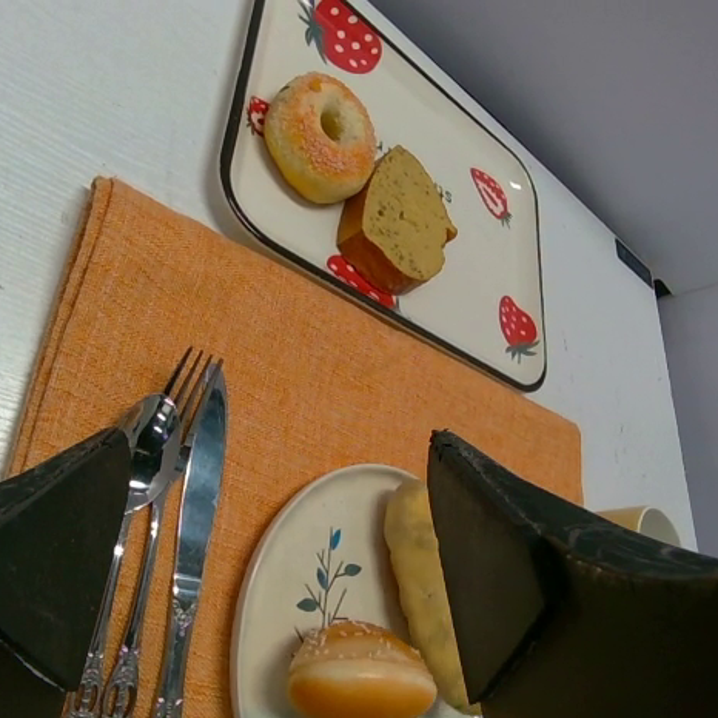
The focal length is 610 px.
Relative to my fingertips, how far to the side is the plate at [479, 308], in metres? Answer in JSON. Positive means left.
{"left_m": -0.162}
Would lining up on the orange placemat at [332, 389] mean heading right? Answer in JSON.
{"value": true}
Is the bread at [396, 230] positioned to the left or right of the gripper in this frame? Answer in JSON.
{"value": "right"}
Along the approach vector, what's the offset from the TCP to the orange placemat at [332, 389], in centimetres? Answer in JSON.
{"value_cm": 15.1}
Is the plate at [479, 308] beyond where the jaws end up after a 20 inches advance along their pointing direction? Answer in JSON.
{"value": false}
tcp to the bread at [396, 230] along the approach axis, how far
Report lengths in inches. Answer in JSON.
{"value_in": 10.9}
